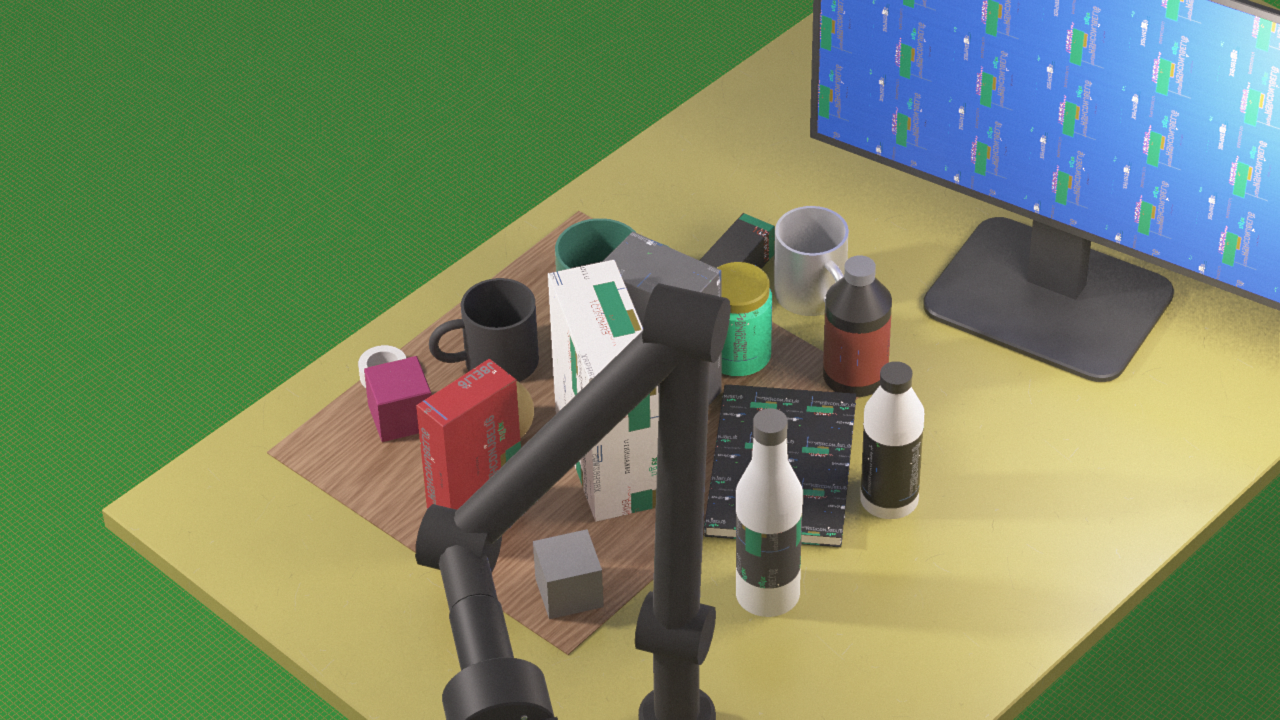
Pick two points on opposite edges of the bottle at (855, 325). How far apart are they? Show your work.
Real span ≈ 6.4 cm
Edge pixels: (824, 324), (890, 327)
Apparent span = √((890 - 824)² + (327 - 324)²) = 66 px
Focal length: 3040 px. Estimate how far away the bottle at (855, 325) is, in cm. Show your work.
Depth = focal length · real span / apparent span = 3040 · 6.4 / 66 = 294.8 cm
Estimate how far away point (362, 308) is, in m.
4.454
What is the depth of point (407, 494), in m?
2.940
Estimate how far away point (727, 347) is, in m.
3.011
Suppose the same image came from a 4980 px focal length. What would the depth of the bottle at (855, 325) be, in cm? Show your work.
Depth = focal length · real span / apparent span = 4980 · 6.4 / 66 = 482.9 cm
